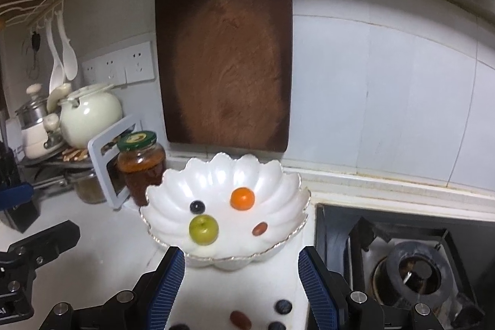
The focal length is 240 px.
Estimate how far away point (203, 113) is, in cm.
44.8
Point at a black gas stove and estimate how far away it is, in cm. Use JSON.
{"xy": [423, 264], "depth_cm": 24.2}
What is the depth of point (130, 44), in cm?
42.0
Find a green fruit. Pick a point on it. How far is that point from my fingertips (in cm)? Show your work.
Where the fingertips would meet: at (243, 251), depth: about 12.9 cm
Green fruit: at (203, 226), depth: about 34.9 cm
Ahead = object depth - fingertip depth = 34.9 - 12.9 = 22.0 cm
Right of the fingertips: about -5.9 cm
Down from the fingertips: about 2.4 cm
Total distance = sqrt(ahead^2 + right^2 + down^2) = sqrt(22.0^2 + (-5.9)^2 + 2.4^2) = 22.9 cm
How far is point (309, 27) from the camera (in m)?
0.330
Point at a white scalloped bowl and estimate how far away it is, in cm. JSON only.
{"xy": [281, 198], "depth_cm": 43.8}
